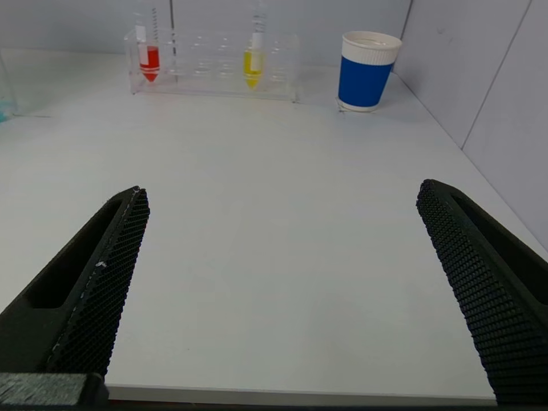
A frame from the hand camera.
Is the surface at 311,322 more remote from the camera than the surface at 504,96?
No
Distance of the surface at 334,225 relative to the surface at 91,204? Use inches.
Around 8.5in, point to point.
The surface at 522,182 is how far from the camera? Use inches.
Around 14.4in.
